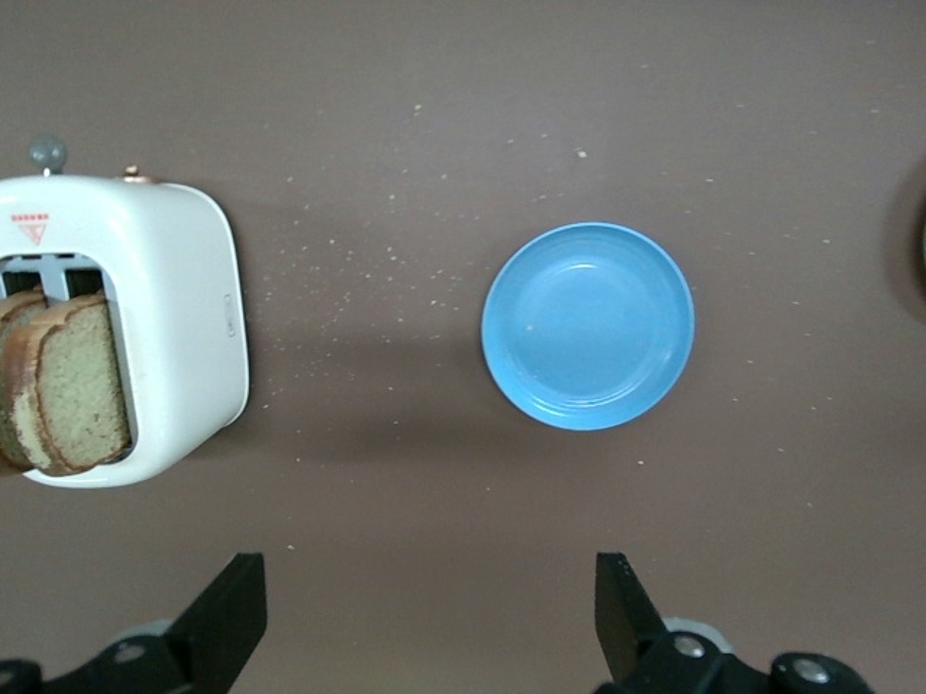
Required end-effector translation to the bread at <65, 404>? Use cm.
left 23.8 centimeters, up 1.5 centimeters and forward 17.9 centimeters
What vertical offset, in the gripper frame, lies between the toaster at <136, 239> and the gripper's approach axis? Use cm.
up 12.0 centimeters
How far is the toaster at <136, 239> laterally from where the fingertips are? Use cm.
left 21.3 centimeters
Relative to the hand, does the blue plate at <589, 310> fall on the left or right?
right
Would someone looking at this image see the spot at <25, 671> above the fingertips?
no
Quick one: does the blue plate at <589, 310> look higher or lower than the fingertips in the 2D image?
higher
